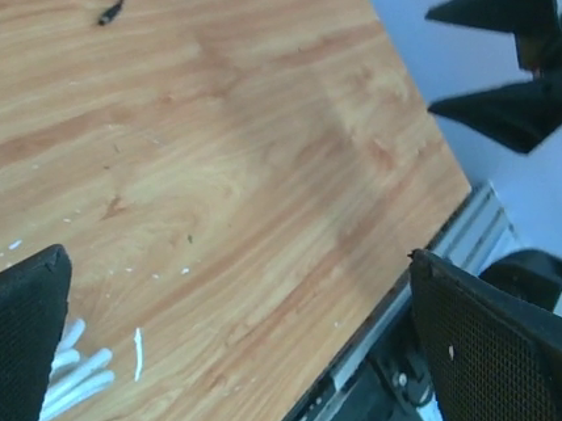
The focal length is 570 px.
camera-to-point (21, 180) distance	0.349 m
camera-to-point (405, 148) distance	0.700 m
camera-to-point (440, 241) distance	0.693 m
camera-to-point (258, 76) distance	0.544 m
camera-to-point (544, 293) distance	0.489 m
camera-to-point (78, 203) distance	0.373 m
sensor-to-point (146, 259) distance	0.400 m
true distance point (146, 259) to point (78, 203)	0.062 m
